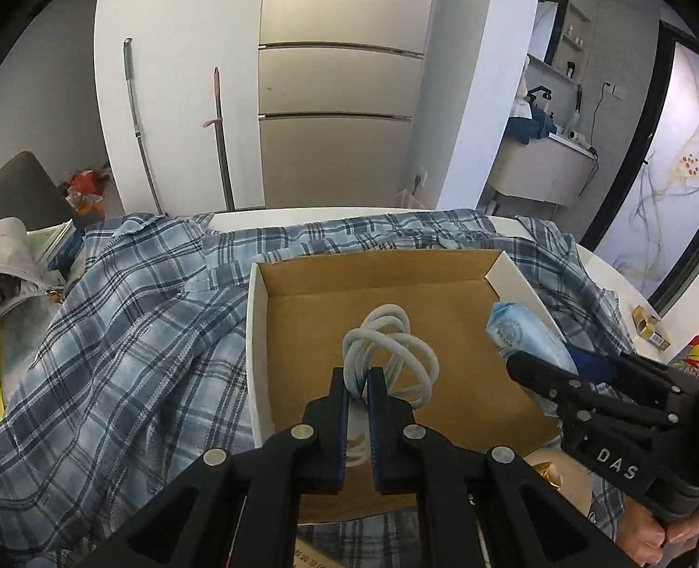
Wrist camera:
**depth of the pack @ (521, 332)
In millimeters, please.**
143 mm

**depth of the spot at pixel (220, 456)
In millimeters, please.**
61 mm

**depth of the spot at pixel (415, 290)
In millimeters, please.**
265 mm

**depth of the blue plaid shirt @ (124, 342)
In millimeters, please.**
173 mm

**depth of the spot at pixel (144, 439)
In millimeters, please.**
130 mm

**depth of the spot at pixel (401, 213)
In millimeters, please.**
364 mm

